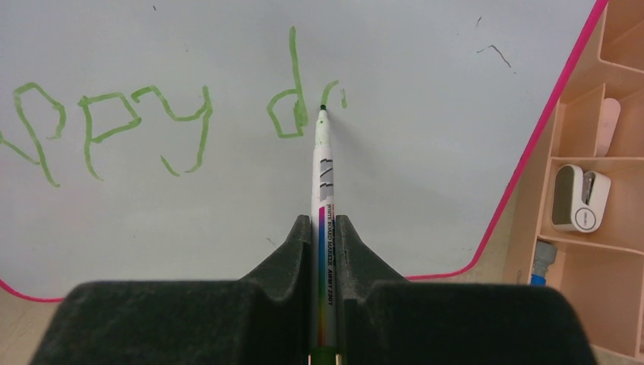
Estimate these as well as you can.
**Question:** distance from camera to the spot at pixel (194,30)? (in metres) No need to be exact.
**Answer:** 0.16

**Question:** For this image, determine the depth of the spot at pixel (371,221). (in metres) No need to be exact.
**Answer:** 0.25

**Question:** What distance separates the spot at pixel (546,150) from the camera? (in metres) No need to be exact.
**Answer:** 0.33

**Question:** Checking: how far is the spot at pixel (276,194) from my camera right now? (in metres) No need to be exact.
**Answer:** 0.23

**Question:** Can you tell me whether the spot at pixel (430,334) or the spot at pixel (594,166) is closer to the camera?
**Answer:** spot at pixel (430,334)

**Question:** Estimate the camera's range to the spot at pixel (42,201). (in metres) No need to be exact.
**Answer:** 0.22

